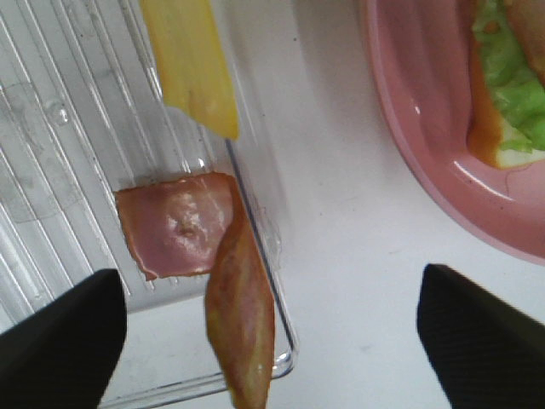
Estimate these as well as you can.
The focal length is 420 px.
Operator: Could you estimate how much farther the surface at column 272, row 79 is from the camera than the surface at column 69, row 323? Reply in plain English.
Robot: About 70 mm.
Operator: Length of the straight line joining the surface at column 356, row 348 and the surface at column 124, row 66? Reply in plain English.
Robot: About 165 mm, straight-line.
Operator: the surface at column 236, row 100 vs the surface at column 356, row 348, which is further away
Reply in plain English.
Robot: The surface at column 356, row 348 is further away.
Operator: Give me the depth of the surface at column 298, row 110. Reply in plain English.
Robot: Around 165 mm.
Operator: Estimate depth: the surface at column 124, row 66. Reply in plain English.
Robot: Estimated at 155 mm.
